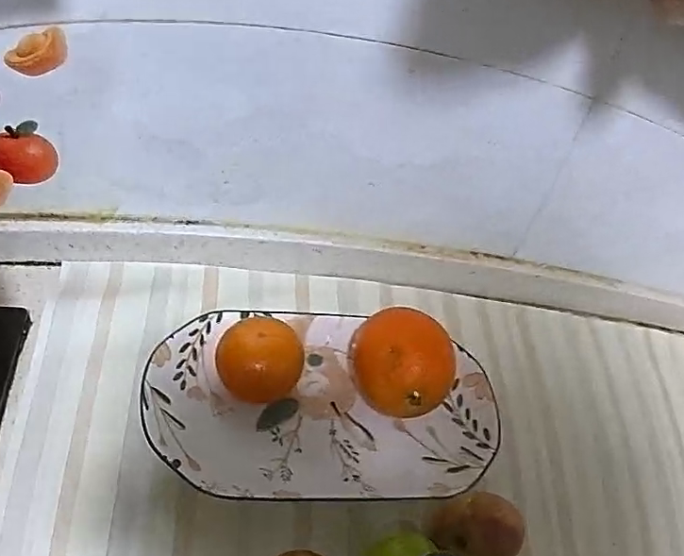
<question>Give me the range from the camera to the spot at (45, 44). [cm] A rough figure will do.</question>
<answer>35 centimetres</answer>
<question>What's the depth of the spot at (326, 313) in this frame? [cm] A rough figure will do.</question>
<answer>51 centimetres</answer>
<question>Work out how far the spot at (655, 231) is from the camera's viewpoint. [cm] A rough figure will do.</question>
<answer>54 centimetres</answer>
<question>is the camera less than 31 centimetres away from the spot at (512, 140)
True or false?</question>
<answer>False</answer>
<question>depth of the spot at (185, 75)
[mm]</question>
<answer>391 millimetres</answer>
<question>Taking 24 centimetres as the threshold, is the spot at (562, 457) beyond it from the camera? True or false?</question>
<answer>True</answer>
